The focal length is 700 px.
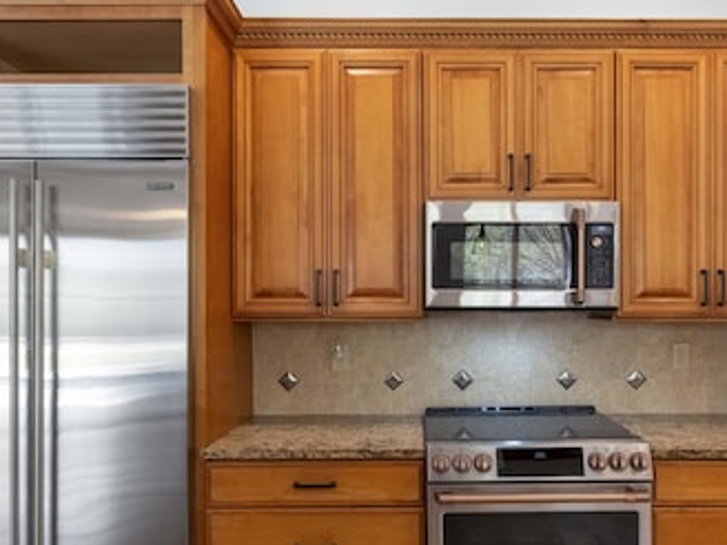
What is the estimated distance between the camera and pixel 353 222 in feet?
9.20

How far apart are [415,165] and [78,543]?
6.03 feet

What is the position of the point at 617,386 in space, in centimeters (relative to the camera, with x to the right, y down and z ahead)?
(113, 51, 304)

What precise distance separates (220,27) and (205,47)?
220 mm

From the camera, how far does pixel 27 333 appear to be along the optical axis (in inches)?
96.5

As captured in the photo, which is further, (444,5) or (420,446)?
(444,5)

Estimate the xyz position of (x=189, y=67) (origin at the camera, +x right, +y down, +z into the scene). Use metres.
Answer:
(-0.60, -0.71, 2.55)

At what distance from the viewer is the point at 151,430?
7.94ft

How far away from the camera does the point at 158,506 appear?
2418 mm

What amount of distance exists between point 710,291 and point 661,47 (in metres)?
0.99

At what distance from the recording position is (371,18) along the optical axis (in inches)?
112

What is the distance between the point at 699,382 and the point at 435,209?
1.44 m

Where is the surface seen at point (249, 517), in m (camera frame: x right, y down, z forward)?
(-0.39, 0.85, 2.43)

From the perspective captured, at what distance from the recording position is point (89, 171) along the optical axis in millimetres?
2463

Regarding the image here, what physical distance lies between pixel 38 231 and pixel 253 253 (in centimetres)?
76

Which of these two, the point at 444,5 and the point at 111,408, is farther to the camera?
the point at 444,5

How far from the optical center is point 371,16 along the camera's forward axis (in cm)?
307

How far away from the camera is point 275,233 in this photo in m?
2.83

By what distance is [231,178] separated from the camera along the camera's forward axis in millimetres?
2822

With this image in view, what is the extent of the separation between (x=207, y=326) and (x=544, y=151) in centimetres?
146

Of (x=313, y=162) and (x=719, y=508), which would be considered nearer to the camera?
(x=719, y=508)
